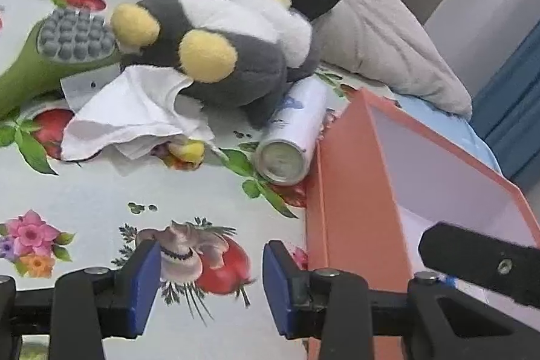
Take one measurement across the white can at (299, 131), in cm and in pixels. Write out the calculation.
True span ≈ 5.5 cm
Opposite edges: (274, 117), (316, 141)
Span in pixels = √((316 − 274)² + (141 − 117)²) = 48 px
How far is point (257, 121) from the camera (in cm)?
55.2
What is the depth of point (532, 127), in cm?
196.2
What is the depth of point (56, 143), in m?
0.381
